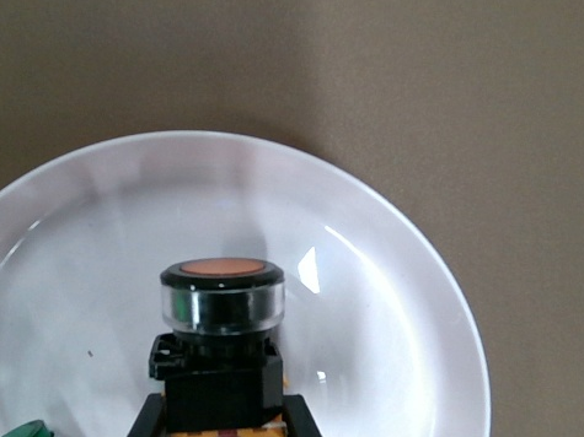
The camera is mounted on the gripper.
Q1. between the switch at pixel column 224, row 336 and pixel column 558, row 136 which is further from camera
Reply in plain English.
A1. Seen from the camera, of the switch at pixel column 224, row 336 and pixel column 558, row 136 the further one is pixel column 558, row 136.

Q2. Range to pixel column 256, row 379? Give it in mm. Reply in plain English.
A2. From the lens, pixel column 256, row 379 is about 127 mm away.

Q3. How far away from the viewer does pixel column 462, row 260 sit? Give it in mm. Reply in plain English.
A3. The z-distance from the camera to pixel column 462, row 260 is 164 mm.

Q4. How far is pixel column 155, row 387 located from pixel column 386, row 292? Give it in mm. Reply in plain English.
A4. distance from pixel column 155, row 387 to pixel column 386, row 292 is roughly 81 mm

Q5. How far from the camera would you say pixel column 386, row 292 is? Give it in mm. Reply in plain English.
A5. Pixel column 386, row 292 sits 153 mm from the camera.

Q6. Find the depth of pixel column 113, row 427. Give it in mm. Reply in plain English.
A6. Pixel column 113, row 427 is at a depth of 151 mm.

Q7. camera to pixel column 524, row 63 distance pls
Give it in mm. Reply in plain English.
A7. In this image, the depth of pixel column 524, row 63 is roughly 159 mm.

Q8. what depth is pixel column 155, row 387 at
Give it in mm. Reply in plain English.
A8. Pixel column 155, row 387 sits 151 mm from the camera.

